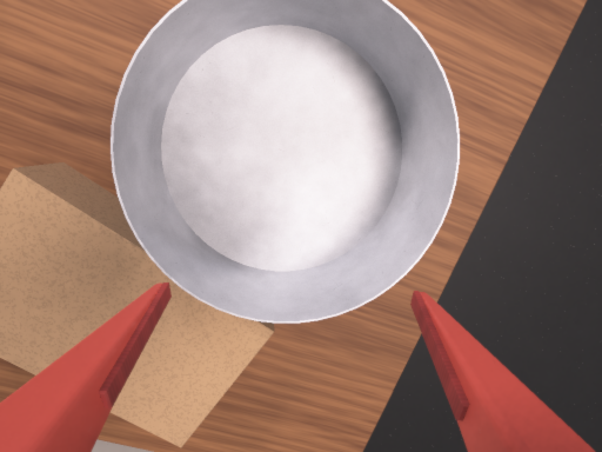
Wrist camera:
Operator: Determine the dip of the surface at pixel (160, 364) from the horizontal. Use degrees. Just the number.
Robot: 0
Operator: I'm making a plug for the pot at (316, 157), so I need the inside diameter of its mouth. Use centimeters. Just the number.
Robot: 18.8
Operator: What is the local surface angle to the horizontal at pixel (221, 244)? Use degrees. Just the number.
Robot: 1
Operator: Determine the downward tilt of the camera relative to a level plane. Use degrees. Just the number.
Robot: 75
